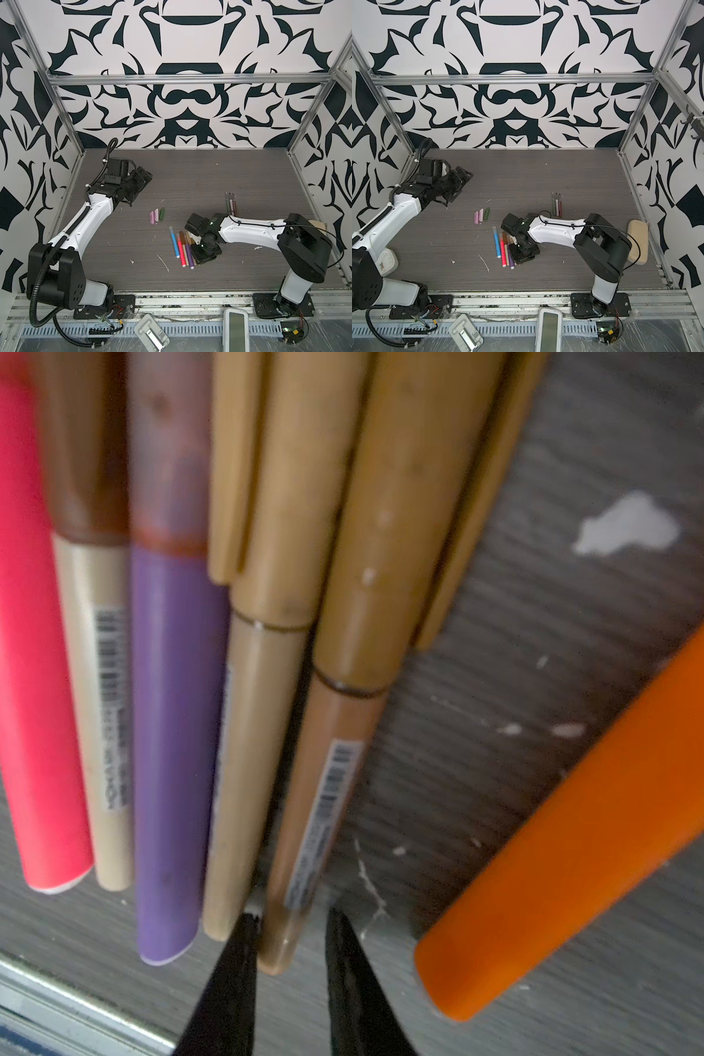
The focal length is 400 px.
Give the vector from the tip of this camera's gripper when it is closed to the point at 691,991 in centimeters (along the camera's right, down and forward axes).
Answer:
(8.6, 0.6, 0.2)

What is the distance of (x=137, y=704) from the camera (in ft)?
0.199

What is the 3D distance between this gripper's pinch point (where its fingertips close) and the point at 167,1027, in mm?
98

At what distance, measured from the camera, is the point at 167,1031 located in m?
0.142

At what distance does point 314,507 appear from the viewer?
0.152ft

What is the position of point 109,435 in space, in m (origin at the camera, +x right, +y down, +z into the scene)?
(-0.029, -0.030, 0.043)

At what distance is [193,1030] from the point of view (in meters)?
0.059

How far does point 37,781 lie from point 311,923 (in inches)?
2.79

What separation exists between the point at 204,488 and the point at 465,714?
0.168ft

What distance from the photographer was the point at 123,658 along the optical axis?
58 millimetres

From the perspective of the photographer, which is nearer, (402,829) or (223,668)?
(223,668)

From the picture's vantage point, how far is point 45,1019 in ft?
0.494

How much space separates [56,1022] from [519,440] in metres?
0.236

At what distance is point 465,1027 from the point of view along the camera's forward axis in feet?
0.370

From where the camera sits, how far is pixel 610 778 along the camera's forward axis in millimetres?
62

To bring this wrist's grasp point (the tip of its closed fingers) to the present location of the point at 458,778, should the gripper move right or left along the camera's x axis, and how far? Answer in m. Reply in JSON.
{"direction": "right", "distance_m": 0.034}

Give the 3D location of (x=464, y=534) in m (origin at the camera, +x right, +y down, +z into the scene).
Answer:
(0.014, -0.021, 0.054)

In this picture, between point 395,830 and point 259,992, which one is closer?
point 395,830

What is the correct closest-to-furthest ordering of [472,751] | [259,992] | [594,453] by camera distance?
1. [594,453]
2. [472,751]
3. [259,992]

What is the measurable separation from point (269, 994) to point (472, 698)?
109 mm

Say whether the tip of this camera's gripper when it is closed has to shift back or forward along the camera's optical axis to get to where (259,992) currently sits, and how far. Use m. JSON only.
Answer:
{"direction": "forward", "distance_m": 0.026}

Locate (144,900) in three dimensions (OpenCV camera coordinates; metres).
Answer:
(-0.047, 0.041, 0.082)

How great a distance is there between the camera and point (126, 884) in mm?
89

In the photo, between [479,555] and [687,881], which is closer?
[479,555]

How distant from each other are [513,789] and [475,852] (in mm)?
16

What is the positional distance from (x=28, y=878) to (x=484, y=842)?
0.103m

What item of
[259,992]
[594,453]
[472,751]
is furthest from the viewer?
[259,992]
